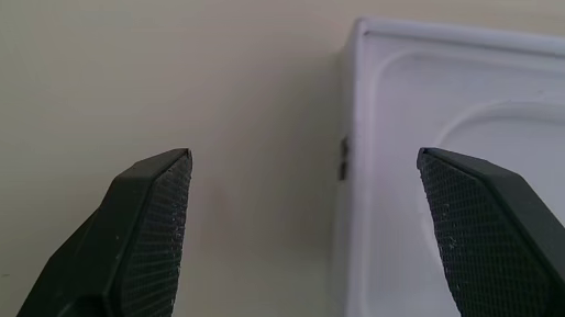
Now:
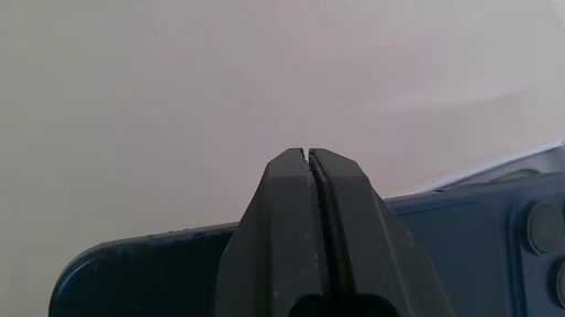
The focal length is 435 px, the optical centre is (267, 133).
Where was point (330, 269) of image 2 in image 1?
on the gripper
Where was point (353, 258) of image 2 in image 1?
on the gripper
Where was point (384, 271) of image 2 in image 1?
on the gripper
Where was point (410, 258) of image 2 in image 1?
on the gripper
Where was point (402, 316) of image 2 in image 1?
on the gripper
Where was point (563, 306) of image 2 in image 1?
out of view
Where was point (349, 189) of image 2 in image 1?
on the gripper
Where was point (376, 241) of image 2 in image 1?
on the gripper
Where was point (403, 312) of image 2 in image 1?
on the gripper
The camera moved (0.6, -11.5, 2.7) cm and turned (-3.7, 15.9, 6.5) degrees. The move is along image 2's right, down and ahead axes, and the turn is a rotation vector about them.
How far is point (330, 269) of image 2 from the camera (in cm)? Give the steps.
Match in image 1: it moves with the camera, so can't triangulate
Estimated depth ≈ 6.4 cm
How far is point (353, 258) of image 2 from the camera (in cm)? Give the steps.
Match in image 1: it moves with the camera, so can't triangulate
Estimated depth ≈ 6.2 cm
